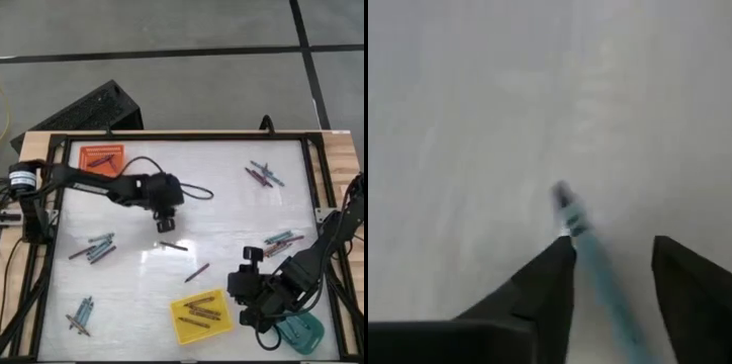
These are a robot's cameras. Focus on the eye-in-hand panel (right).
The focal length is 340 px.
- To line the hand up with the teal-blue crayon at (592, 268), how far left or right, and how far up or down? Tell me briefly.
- 0.3 in to the left and 0.3 in down should do it.
